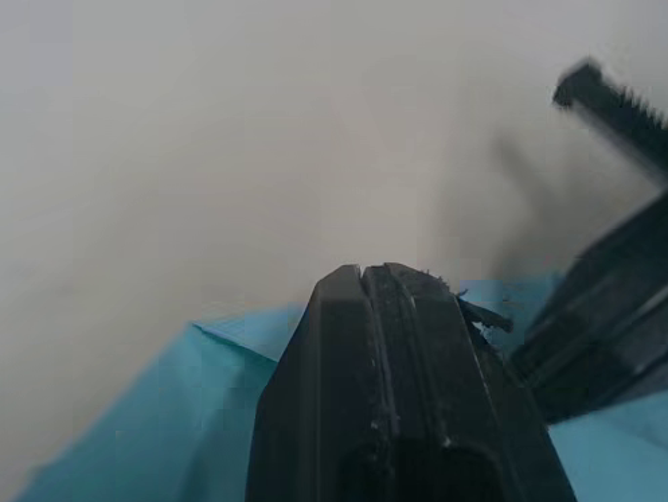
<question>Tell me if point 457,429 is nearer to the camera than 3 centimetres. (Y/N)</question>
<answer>N</answer>
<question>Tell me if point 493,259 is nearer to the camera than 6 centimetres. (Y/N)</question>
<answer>N</answer>
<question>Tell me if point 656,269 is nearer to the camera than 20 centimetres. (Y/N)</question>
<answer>Y</answer>
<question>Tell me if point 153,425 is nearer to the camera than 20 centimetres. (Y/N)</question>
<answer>Y</answer>
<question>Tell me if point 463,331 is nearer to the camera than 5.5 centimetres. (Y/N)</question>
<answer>N</answer>
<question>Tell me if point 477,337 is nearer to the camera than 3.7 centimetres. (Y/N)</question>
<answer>N</answer>
